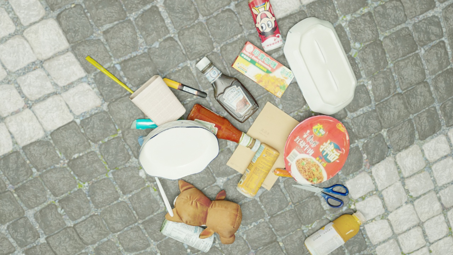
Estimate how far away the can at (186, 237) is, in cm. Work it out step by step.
Opposite edges: (162, 222), (212, 243)
Actual size ~ 15.2 cm
Apparent size = sqrt((212 - 162)**2 + (243 - 222)**2) = 54 px
Focal length ~ 320 px
Distance = focal length * actual size / apparent size = 320 * 15.2 / 54 = 90.1 cm
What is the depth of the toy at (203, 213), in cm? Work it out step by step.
Opposite edges: (176, 200), (240, 225)
Actual size ~ 18.8 cm
Apparent size = sqrt((240 - 176)**2 + (225 - 200)**2) = 69 px
Distance = focal length * actual size / apparent size = 320 * 18.8 / 69 = 87.2 cm
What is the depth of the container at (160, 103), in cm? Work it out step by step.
Opposite edges: (145, 82), (176, 120)
Actual size ~ 12.3 cm
Apparent size = sqrt((176 - 145)**2 + (120 - 82)**2) = 49 px
Distance = focal length * actual size / apparent size = 320 * 12.3 / 49 = 80.3 cm
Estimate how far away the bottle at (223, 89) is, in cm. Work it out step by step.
Opposite edges: (200, 60), (251, 115)
Actual size ~ 19.8 cm
Apparent size = sqrt((251 - 200)**2 + (115 - 60)**2) = 75 px
Distance = focal length * actual size / apparent size = 320 * 19.8 / 75 = 84.5 cm
